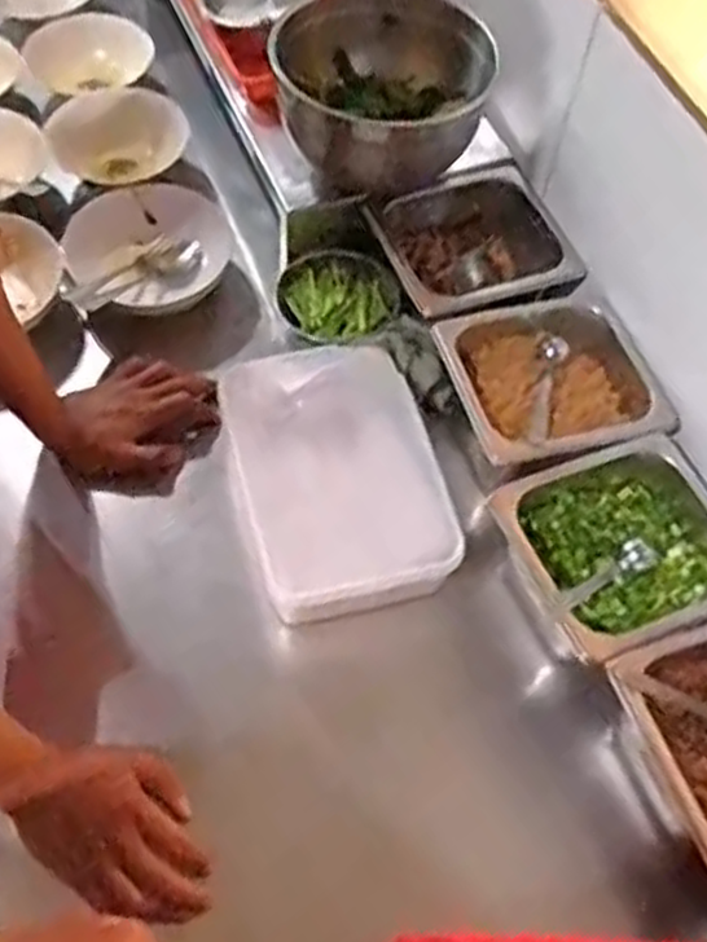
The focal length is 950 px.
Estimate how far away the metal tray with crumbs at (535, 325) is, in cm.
87.7
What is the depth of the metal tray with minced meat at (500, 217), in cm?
97.0
